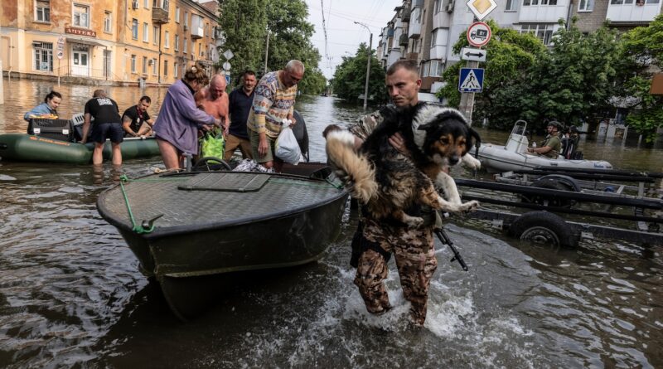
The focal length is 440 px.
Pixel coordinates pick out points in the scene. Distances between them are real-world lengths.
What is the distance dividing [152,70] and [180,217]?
168 feet

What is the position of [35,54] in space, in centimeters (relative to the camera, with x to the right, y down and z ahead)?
(-2480, -1089, 3697)

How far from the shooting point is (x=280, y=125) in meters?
6.41

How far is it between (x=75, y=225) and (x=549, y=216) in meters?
6.62

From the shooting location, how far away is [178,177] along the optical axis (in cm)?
483

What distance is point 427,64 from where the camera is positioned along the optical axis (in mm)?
45688

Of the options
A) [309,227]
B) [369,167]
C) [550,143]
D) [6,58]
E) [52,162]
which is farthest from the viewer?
[6,58]

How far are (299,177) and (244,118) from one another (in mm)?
3181

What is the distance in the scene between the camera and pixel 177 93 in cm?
593

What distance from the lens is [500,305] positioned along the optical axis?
15.0 ft

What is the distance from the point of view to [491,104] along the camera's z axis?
31438 millimetres

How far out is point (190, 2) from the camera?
58.1m

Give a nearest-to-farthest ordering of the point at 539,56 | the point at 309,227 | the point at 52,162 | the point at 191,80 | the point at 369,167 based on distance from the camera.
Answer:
the point at 369,167
the point at 309,227
the point at 191,80
the point at 52,162
the point at 539,56

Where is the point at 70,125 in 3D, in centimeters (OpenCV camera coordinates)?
(-592, -133, 1000)

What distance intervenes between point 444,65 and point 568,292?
38.8 m

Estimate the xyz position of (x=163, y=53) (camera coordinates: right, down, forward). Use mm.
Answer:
(-19701, -15372, 51844)

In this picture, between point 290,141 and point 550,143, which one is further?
point 550,143

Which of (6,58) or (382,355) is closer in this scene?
(382,355)

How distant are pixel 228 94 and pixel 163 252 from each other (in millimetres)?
5697

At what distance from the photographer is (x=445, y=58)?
40625 mm

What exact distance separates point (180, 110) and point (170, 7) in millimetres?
53250

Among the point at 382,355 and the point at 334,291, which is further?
the point at 334,291

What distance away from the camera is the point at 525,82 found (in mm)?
30047
